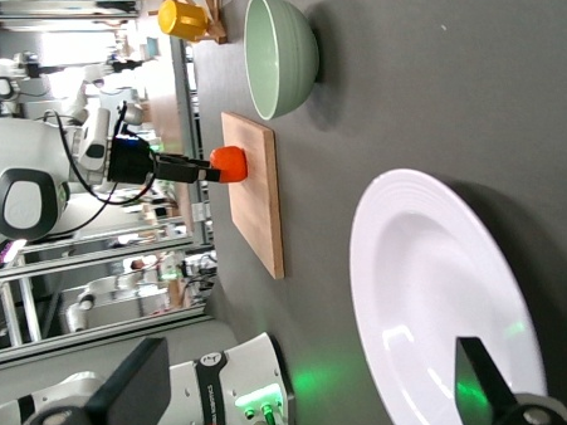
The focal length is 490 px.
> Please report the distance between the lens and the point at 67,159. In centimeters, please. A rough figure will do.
59 centimeters or so.
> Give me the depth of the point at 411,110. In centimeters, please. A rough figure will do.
Roughly 35 centimeters.
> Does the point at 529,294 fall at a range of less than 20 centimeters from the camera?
No.
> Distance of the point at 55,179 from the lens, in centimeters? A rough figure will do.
Around 59 centimeters.
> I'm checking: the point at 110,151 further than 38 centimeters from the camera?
Yes.
